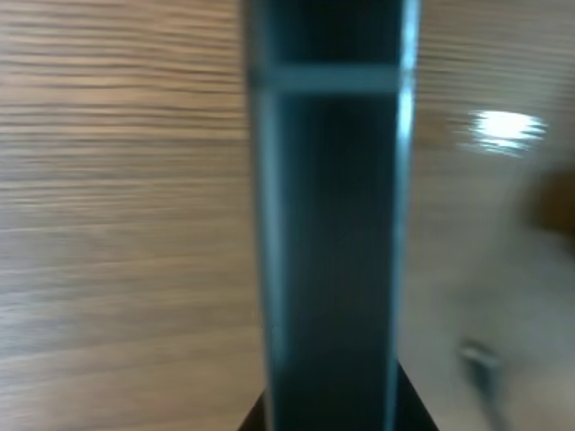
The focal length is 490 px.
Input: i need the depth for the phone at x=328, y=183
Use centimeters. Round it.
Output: 5
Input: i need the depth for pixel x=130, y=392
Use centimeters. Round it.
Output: 20
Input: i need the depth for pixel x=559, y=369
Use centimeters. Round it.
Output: 25
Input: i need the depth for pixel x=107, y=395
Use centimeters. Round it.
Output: 20
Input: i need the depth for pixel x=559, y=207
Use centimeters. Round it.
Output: 21
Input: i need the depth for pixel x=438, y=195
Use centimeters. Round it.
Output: 19
